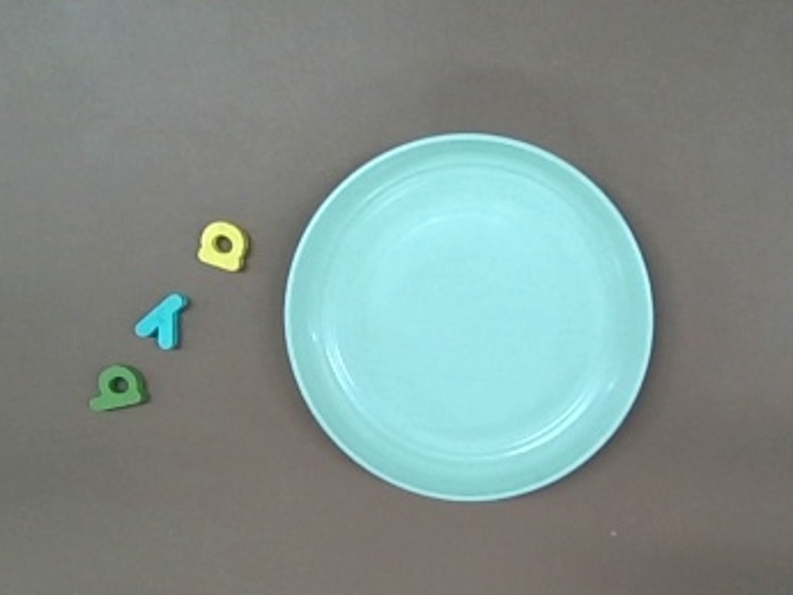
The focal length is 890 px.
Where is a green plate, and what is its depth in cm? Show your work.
Position in the image: (467, 318)
Edges: (283, 318), (653, 318)
Size in pixels = 653 − 283 = 370 px
Real size ≈ 19.9 cm
Depth = focal length × real size / size in pixels = 890 × 19.9 / 370 = 47.9 cm
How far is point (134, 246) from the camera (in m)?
0.508
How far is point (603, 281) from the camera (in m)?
0.482
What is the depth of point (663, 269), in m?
0.489
